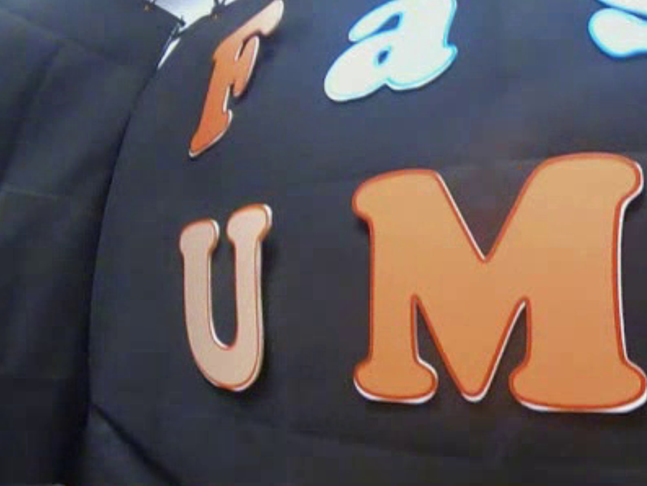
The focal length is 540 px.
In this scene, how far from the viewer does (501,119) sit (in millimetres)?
606

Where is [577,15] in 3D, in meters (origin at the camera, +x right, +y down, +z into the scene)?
(0.290, -0.353, 0.579)

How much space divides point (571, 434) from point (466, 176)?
0.363m

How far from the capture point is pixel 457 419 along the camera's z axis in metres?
0.566

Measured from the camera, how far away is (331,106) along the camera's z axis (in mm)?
813

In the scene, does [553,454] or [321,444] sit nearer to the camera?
[553,454]

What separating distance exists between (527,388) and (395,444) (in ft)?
0.675

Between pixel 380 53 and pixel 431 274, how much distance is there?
420mm

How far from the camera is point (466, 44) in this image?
2.227ft

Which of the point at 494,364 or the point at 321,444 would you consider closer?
the point at 494,364

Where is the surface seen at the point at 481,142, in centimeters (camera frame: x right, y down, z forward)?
(18.6, -14.1, 61.5)

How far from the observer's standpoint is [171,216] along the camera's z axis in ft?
3.417

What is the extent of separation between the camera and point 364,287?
68.3cm

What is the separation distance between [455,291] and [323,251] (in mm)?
224

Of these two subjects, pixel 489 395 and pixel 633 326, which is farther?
pixel 489 395

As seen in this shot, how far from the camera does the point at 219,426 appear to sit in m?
0.851

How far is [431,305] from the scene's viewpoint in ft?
1.984

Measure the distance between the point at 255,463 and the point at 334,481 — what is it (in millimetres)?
170

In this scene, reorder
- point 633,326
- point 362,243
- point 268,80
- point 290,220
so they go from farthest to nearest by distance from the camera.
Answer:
point 268,80 → point 290,220 → point 362,243 → point 633,326

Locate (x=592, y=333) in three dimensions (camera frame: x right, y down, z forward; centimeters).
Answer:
(27.1, 10.6, 47.3)

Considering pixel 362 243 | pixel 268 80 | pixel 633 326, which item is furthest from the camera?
pixel 268 80

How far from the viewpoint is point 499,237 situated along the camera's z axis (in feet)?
1.850

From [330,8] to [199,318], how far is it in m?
0.647
